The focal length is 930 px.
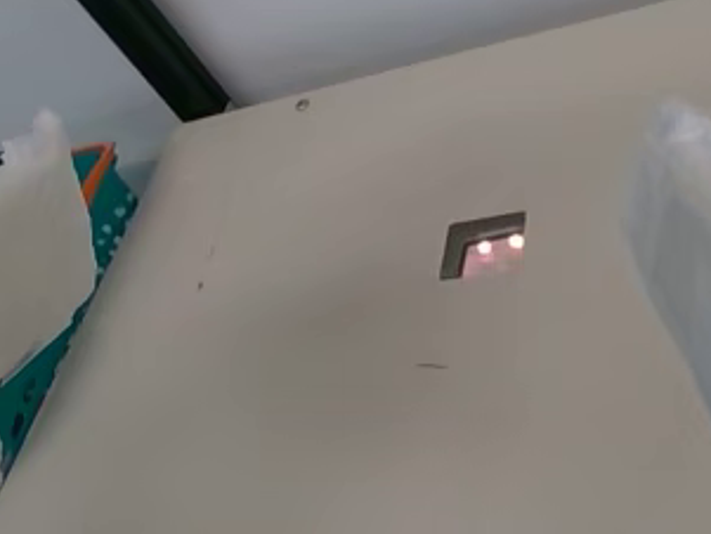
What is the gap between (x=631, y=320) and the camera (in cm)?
56.4

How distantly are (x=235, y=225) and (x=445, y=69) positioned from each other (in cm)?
23.0

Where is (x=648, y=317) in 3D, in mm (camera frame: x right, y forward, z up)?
(178, 559, -31)

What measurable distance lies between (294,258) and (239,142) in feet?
0.624

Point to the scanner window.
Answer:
(487, 246)

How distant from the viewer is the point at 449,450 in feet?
1.892

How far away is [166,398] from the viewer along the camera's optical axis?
73.3 centimetres

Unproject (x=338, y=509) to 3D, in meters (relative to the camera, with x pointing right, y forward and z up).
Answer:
(-0.009, 0.594, -0.149)

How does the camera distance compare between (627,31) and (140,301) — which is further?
(140,301)

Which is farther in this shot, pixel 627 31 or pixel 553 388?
pixel 627 31

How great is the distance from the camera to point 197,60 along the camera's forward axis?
95.5cm

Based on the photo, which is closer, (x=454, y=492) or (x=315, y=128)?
(x=454, y=492)

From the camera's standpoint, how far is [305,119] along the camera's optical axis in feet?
2.842

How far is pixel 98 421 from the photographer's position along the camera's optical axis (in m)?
0.754

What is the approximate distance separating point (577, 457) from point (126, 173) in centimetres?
72.8

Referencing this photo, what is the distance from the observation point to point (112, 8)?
885 millimetres

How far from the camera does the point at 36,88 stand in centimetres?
106.4

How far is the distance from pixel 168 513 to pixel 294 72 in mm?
474
